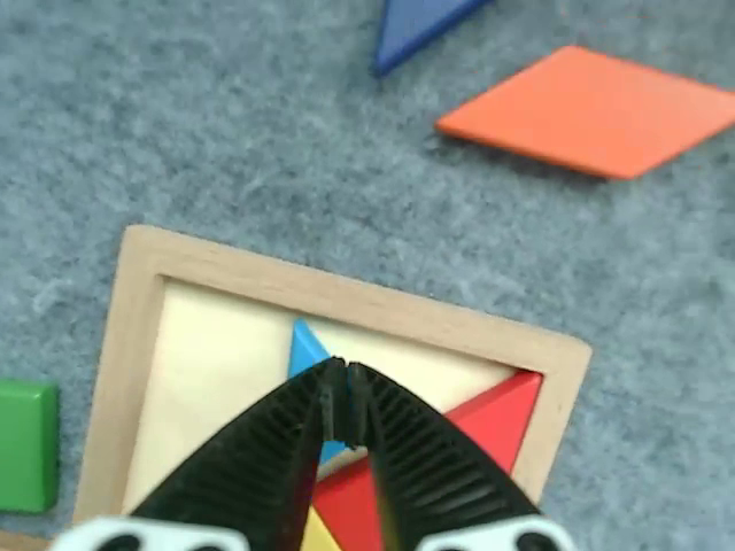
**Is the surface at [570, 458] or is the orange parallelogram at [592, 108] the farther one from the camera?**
surface at [570, 458]

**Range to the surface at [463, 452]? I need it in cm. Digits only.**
9.2

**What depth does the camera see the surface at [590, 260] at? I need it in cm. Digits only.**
13.7

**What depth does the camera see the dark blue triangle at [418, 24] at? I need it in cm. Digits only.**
11.8

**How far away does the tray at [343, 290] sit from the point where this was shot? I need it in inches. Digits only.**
5.2

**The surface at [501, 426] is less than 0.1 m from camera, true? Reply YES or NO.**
NO.

